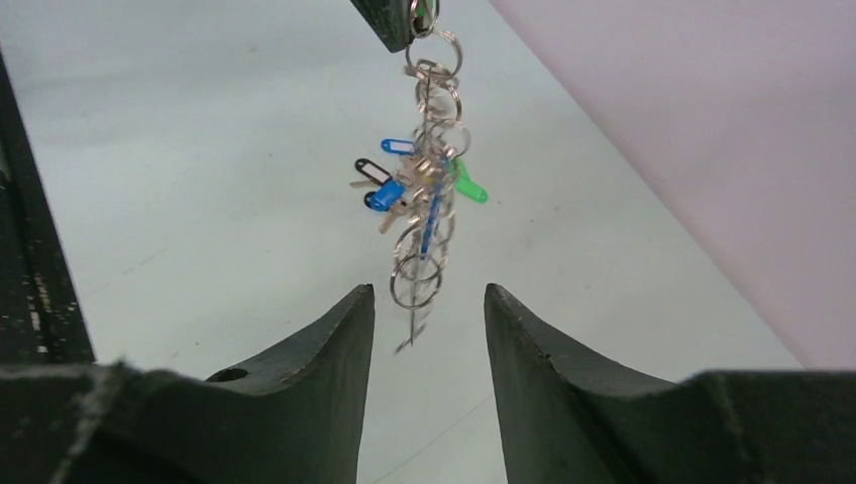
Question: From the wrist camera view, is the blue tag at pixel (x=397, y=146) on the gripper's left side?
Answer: Yep

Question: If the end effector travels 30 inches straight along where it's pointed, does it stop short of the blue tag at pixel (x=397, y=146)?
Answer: Nope

